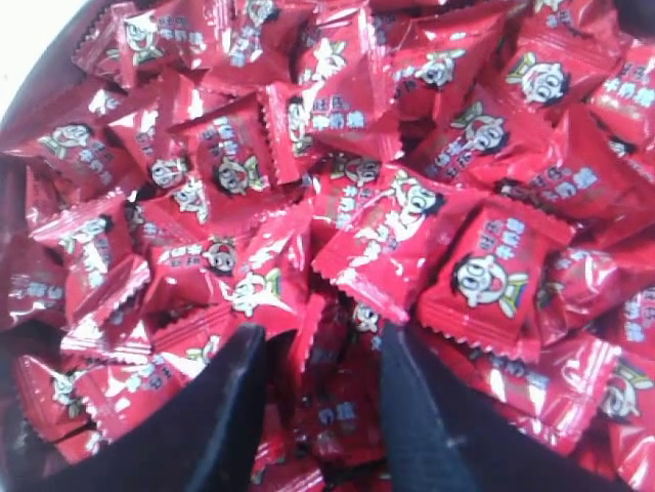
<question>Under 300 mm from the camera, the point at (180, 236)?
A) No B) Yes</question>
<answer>B) Yes</answer>
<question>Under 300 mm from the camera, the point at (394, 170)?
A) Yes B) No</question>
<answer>A) Yes</answer>
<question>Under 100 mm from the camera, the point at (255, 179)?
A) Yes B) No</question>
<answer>B) No</answer>
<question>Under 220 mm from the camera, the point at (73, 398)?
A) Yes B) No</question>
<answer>A) Yes</answer>
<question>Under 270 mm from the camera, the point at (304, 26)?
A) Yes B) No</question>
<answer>A) Yes</answer>
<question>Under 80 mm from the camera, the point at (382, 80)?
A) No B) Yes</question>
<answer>A) No</answer>
